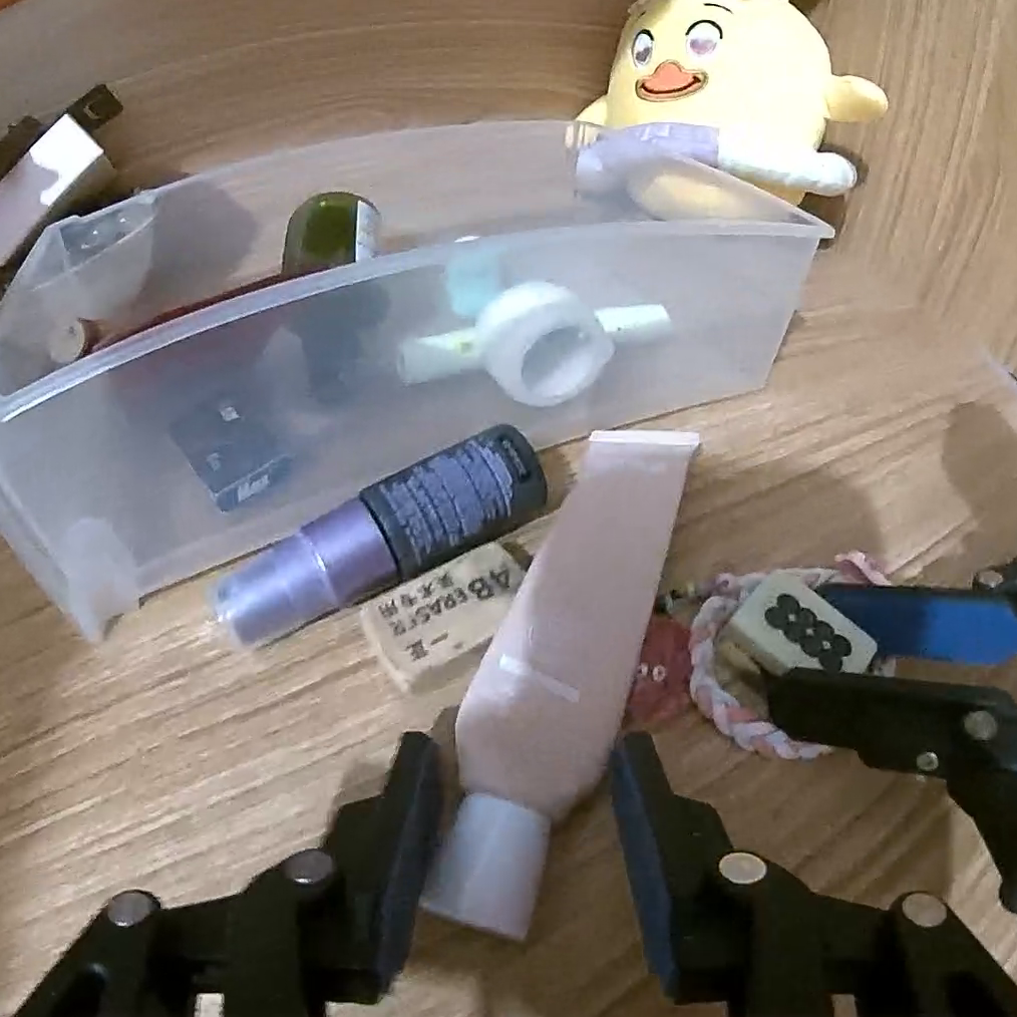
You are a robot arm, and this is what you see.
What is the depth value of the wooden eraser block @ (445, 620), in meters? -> 0.139 meters
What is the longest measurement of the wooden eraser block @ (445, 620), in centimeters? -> 3.7 centimeters
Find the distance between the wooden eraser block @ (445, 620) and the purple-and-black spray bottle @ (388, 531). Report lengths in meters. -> 0.025 meters
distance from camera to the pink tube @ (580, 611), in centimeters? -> 13.9 centimeters
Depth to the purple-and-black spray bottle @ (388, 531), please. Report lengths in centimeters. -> 14.0 centimeters
